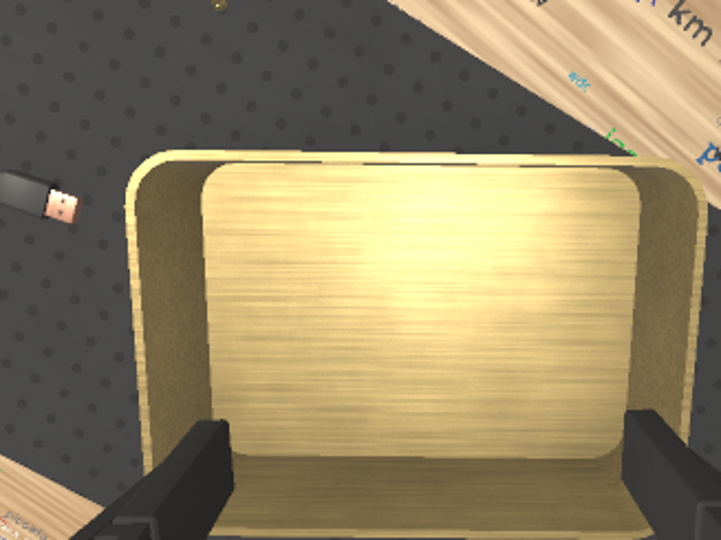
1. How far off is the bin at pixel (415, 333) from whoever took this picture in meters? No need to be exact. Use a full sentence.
The bin at pixel (415, 333) has a depth from the camera of 0.28 m.
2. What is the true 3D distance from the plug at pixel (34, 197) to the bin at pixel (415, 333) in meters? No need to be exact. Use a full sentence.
Going straight from the plug at pixel (34, 197) to the bin at pixel (415, 333) covers 0.18 m.
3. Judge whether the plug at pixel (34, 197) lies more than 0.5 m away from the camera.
no
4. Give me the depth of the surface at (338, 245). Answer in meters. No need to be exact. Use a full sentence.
Measured from the camera, the surface at (338, 245) is 0.28 m away.
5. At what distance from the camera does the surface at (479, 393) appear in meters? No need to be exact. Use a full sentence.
The surface at (479, 393) is at a depth of 0.28 m.
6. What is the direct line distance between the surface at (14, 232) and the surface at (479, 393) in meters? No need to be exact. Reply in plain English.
Straight-line distance, the surface at (14, 232) to the surface at (479, 393): 0.23 m.
